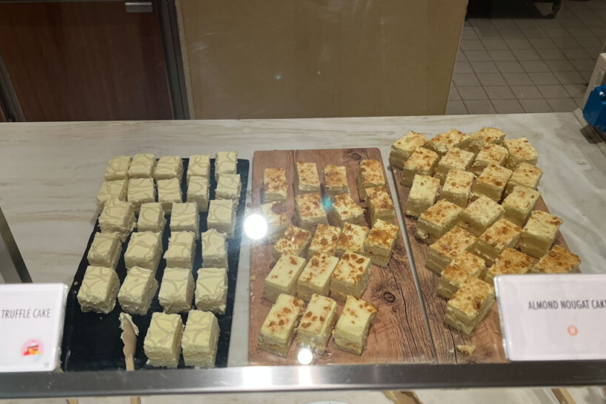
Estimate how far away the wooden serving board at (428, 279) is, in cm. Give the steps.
Opposite edges: (399, 170), (452, 362)
True size ≈ 20.2 cm
Size in the image = √((452 - 399)² + (362 - 170)²) = 199 px
Focal length ≈ 520 px
Distance = focal length × true size / size in the image = 520 × 20.2 / 199 = 52.8 cm
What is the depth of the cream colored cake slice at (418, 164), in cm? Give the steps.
Opposite edges: (423, 147), (408, 186)
True size ≈ 5.5 cm
Size in the image = √((423 - 408)² + (186 - 147)²) = 42 px
Distance = focal length × true size / size in the image = 520 × 5.5 / 42 = 68.1 cm
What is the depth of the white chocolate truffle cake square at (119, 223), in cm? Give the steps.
Opposite edges: (124, 201), (111, 232)
True size ≈ 4.0 cm
Size in the image = √((124 - 111)² + (232 - 201)²) = 34 px
Distance = focal length × true size / size in the image = 520 × 4.0 / 34 = 61.2 cm
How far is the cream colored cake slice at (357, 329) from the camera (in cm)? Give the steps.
Opposite edges: (362, 300), (345, 351)
True size ≈ 5.2 cm
Size in the image = √((362 - 345)² + (351 - 300)²) = 54 px
Distance = focal length × true size / size in the image = 520 × 5.2 / 54 = 50.1 cm
